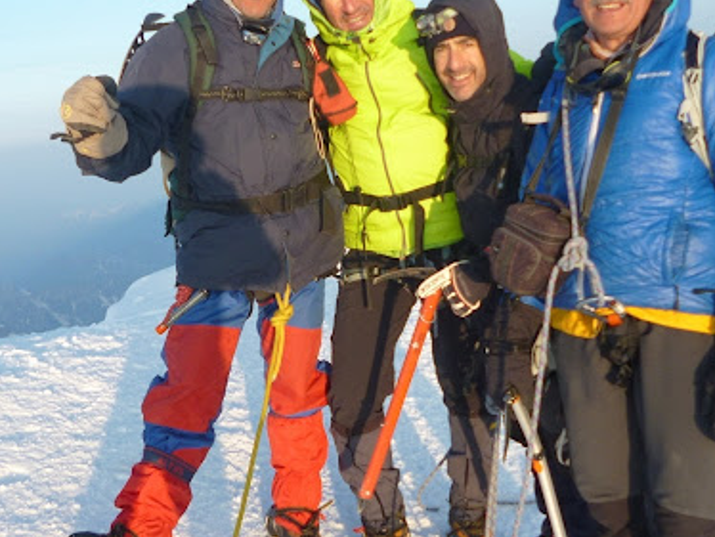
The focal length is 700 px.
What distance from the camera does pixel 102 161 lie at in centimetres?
320

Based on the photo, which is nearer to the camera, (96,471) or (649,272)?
(649,272)

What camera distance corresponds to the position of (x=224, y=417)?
236 inches

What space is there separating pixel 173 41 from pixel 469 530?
3.15 meters

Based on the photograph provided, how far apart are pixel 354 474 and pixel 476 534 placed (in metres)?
0.77

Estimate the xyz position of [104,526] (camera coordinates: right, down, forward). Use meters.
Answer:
(-1.63, 1.65, 4.41)

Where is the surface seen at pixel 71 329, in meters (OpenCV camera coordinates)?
(-3.35, 0.71, 8.06)

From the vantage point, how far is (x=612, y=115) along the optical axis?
2703 mm

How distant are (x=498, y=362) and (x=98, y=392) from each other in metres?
4.35

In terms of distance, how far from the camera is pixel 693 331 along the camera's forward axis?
8.76 feet

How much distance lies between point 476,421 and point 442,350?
1.48 feet

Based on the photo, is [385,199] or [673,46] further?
[385,199]

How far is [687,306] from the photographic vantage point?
8.70 feet

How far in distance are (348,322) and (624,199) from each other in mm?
1733

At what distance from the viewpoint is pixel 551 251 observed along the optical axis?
288 centimetres

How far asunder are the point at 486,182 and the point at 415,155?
44 centimetres

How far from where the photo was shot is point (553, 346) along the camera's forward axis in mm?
3134

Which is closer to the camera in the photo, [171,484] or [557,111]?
[557,111]

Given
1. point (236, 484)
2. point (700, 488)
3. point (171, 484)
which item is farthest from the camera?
point (236, 484)

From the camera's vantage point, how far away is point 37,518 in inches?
174

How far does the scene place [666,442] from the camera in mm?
2679

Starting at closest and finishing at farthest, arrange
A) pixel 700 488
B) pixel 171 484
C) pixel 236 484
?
1. pixel 700 488
2. pixel 171 484
3. pixel 236 484

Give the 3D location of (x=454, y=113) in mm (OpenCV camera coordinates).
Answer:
(486, -785, 3561)
